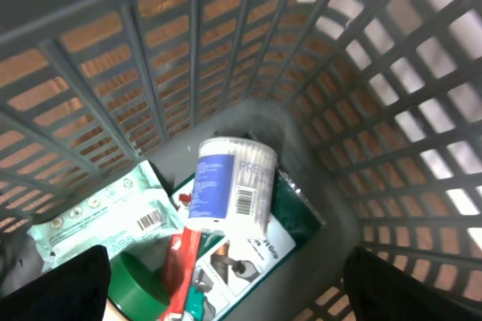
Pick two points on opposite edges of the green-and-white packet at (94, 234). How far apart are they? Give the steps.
Real size: about 12.9 cm
Edges: (45, 262), (166, 194)
Size in pixels = sqrt((166 - 45)^2 + (262 - 194)^2) = 139 px
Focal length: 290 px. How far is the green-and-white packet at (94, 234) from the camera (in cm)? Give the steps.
Distance = focal length * real size / size in pixels = 290 * 12.9 / 139 = 26.9 cm
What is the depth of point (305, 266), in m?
0.326
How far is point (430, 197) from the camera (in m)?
0.239
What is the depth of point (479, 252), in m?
0.214
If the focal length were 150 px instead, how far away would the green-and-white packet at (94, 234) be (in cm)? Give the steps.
Distance = focal length * real size / size in pixels = 150 * 12.9 / 139 = 13.9 cm
